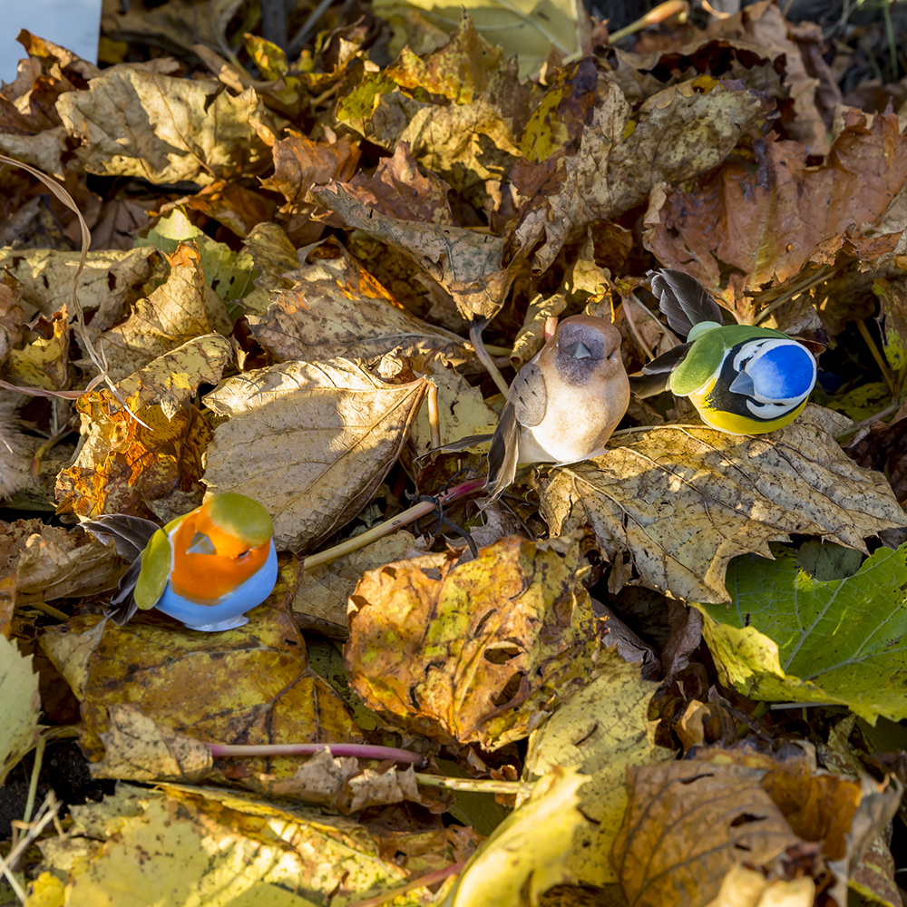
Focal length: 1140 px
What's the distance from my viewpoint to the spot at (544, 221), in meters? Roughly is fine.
The camera is 0.40 meters from the spot at (544, 221).
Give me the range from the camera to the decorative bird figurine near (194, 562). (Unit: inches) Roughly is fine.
It's 13 inches away.
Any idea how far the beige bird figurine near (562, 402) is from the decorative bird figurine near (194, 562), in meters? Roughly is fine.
Roughly 0.12 meters.
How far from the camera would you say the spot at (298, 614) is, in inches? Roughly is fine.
14 inches from the camera.
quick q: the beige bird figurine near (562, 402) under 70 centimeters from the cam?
Yes.
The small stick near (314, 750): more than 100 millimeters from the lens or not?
Yes.
